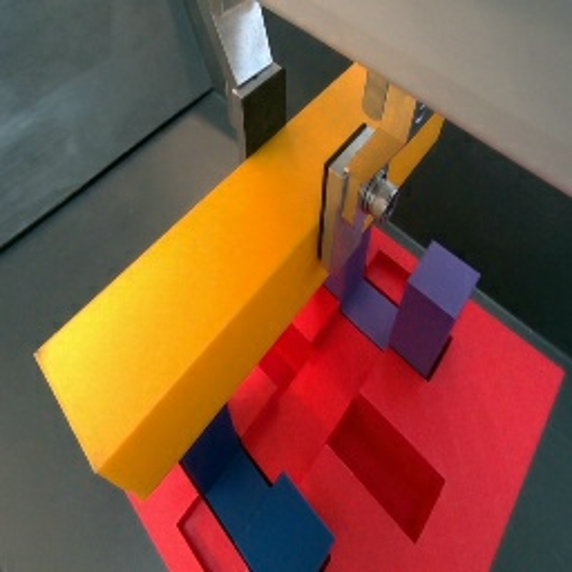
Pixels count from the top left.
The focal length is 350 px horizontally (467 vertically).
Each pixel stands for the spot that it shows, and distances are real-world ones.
Query: Based on this photo, what's the distance between the spot at pixel x=222, y=532 and the spot at pixel x=481, y=186?
Result: 27.3 cm
Query: I'd like to know which is nearer the camera: the spot at pixel x=48, y=293 or the spot at pixel x=81, y=354.
Result: The spot at pixel x=81, y=354
Query: What is the Euclidean distance between the spot at pixel x=68, y=101 and the spot at pixel x=48, y=293?
Result: 17.4 cm
Query: Is the spot at pixel x=222, y=532 less than 30 cm away from where the picture was taken?
Result: Yep
Query: How far does the spot at pixel x=68, y=101 lie from the point of view of this shot?
Result: 39.5 cm
Query: If you measured from the camera, would the spot at pixel x=244, y=86 or the spot at pixel x=481, y=186 be closer?
Result: The spot at pixel x=244, y=86
Query: Can you tell how far the spot at pixel x=97, y=334 is from the camera?
Result: 10.2 cm
